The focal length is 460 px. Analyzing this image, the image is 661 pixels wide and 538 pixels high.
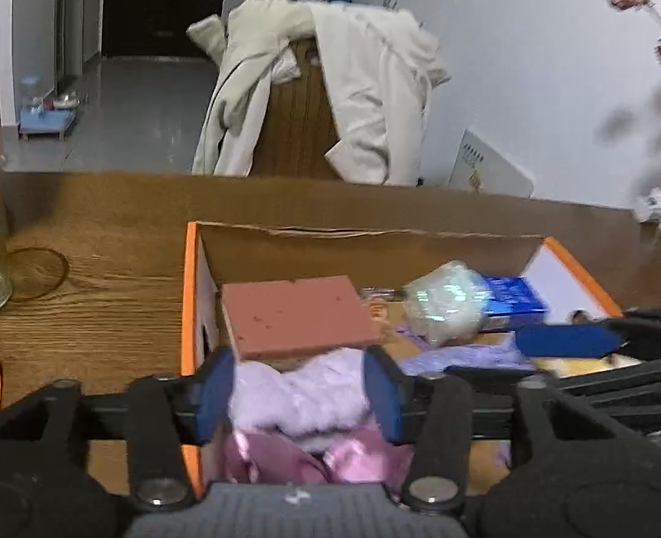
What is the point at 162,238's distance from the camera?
1.384ft

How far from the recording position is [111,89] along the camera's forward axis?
3052mm

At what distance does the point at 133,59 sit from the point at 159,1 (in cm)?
63.0

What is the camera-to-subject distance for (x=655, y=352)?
0.576 ft

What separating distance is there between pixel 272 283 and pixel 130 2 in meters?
4.49

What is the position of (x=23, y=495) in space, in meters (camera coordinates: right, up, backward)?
(-0.044, -0.034, -0.051)

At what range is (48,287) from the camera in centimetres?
33.3

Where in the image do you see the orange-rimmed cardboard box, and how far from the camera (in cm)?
(190, 299), 25.7 cm

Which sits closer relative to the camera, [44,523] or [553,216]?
[44,523]

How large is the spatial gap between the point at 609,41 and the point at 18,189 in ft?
4.02

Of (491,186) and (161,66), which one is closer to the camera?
(491,186)

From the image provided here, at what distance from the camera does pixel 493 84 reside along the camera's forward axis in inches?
54.12

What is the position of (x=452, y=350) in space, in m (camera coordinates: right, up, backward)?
(0.084, -0.056, -0.308)

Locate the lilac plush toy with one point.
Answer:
(301, 396)

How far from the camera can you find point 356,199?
1.835 feet

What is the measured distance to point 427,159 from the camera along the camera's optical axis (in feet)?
5.98

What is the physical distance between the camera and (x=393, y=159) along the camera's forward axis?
1065mm

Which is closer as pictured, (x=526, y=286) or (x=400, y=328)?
(x=400, y=328)

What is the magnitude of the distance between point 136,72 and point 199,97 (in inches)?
35.91
